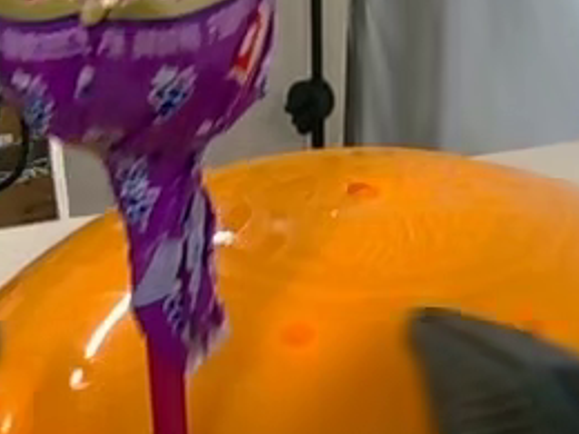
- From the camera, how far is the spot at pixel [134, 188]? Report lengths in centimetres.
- Around 8.9 cm.
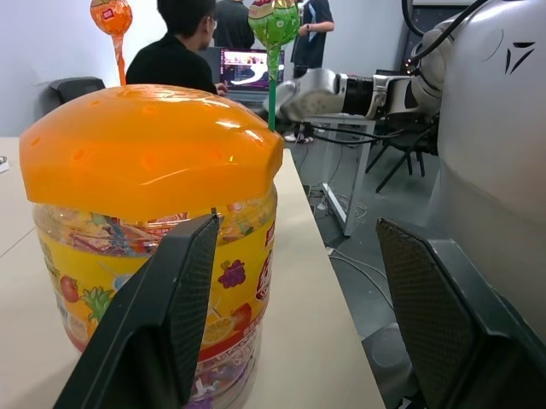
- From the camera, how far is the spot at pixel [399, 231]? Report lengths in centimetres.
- Around 9.1 cm.
